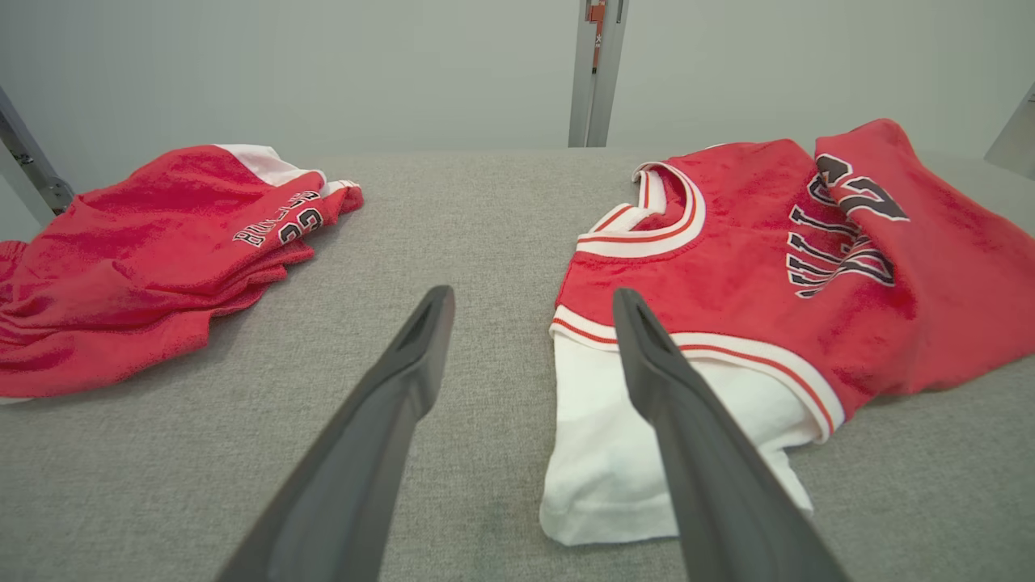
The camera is 17.9 cm above the table.
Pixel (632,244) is 1.7 cm above the table.
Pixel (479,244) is 0.0 cm above the table.
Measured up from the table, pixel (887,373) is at 2.8 cm.
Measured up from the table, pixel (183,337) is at 2.0 cm.
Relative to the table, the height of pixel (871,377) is 2.7 cm.
